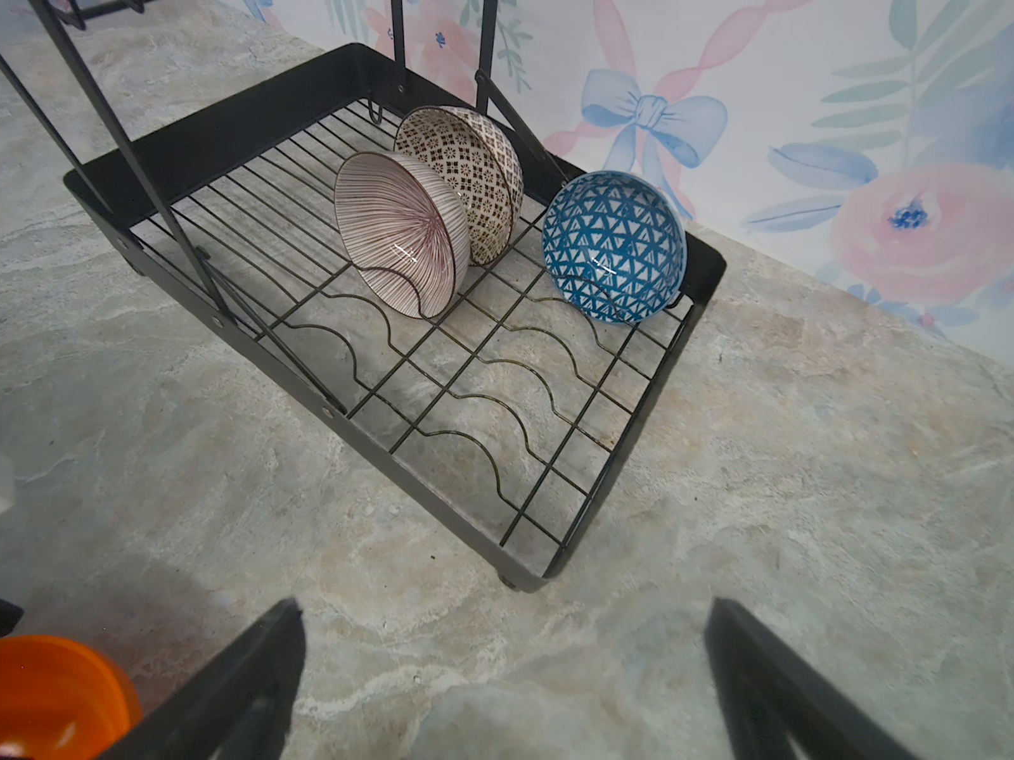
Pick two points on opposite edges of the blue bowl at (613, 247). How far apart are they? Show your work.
Actual size ≈ 11.7 cm
Edges: (578, 177), (650, 316)
Size in pixels = √((650 - 578)² + (316 - 177)²) = 157 px
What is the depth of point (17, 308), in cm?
31.4
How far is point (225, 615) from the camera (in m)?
0.245
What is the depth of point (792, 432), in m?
0.357
